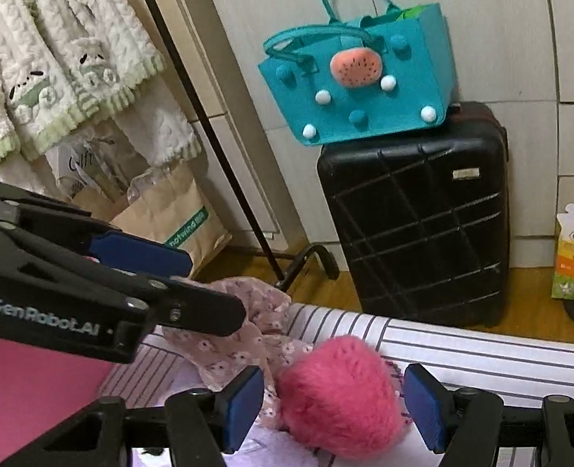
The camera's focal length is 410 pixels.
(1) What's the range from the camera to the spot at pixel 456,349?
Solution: roughly 19.4 centimetres
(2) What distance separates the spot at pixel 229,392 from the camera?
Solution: roughly 11.4 centimetres
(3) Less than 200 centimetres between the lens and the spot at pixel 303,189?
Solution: yes
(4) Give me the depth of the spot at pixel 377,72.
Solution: roughly 60.3 centimetres
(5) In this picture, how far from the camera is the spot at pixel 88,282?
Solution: roughly 10.4 centimetres
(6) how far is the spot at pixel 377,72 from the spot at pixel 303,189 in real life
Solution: roughly 49.3 centimetres
